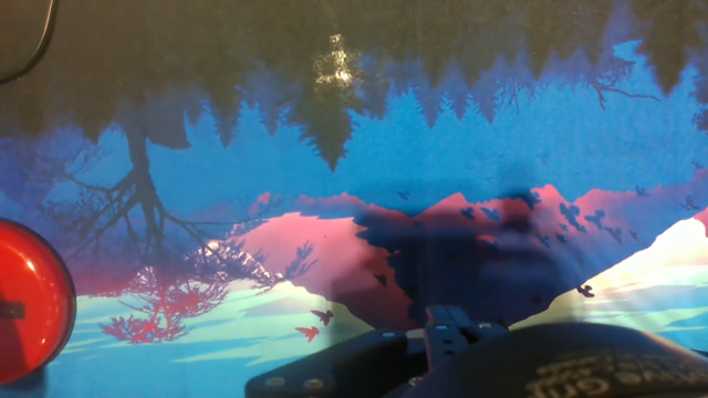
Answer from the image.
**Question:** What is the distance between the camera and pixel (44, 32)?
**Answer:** 39.8 centimetres.

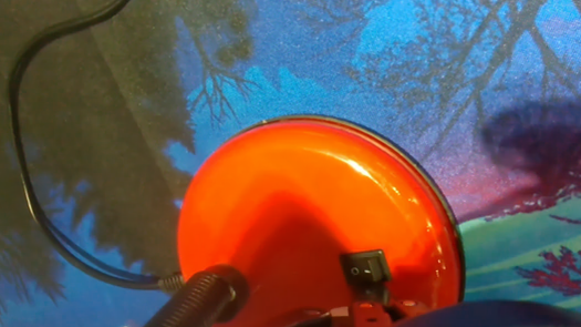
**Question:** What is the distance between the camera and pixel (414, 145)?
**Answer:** 21.9 centimetres.

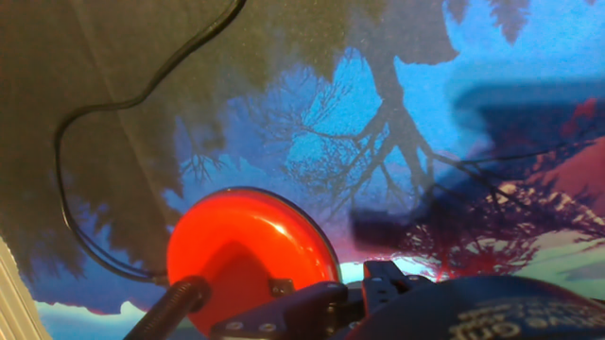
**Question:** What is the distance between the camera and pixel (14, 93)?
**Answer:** 37.1 centimetres.

